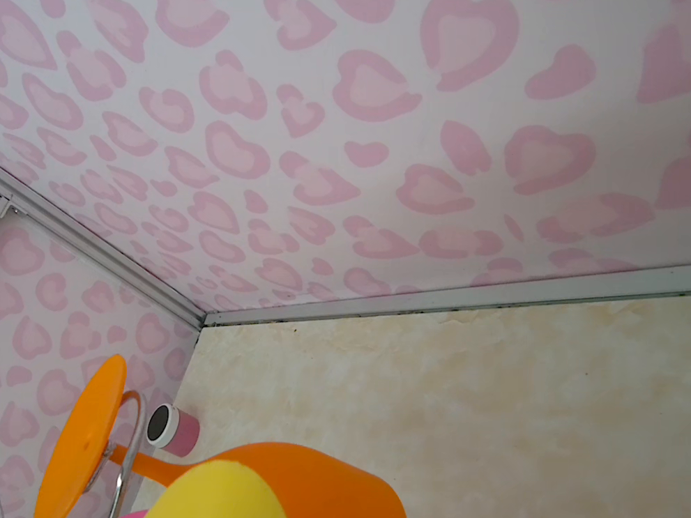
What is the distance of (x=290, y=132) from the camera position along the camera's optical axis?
1.439ft

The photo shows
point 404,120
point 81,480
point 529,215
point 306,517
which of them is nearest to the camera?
point 81,480

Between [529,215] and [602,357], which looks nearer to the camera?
[602,357]

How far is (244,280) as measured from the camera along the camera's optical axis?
27.75 inches

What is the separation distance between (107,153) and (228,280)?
0.264 meters

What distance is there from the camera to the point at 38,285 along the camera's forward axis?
26.22 inches

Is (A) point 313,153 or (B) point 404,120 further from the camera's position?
(A) point 313,153

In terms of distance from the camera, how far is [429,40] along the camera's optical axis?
0.346m

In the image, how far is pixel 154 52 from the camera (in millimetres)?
403

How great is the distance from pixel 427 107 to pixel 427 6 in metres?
0.072

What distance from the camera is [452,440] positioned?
44.5 cm

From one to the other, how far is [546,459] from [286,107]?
33.8 cm

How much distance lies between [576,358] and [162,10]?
1.386 feet

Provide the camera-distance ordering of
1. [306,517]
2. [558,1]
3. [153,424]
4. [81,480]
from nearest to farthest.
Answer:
[81,480], [306,517], [558,1], [153,424]

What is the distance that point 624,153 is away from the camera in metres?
0.382

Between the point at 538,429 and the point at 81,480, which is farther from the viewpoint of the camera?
the point at 538,429

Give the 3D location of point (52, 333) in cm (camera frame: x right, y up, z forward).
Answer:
(-47.7, -11.1, 67.3)

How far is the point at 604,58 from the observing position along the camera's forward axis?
1.098 feet

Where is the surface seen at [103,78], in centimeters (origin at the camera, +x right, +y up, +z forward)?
(-23.7, 16.7, 43.9)

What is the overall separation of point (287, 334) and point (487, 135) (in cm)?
37.0

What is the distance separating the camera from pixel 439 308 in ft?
1.816

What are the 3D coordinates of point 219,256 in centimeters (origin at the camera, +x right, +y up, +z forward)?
(-18.5, 0.4, 66.6)

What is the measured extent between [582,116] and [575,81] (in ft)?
0.087
